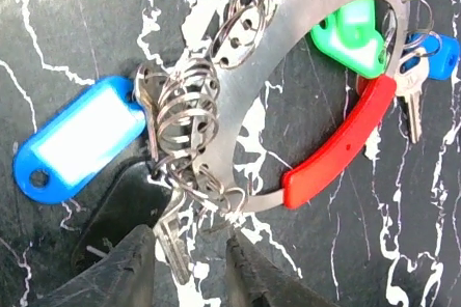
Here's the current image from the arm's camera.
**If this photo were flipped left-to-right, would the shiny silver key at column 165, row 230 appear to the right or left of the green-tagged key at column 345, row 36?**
Right

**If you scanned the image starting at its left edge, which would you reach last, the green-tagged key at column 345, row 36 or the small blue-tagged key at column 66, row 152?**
The green-tagged key

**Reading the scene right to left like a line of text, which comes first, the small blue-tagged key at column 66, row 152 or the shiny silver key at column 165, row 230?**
The shiny silver key

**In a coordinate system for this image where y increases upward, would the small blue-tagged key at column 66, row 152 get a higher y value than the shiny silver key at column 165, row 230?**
Yes

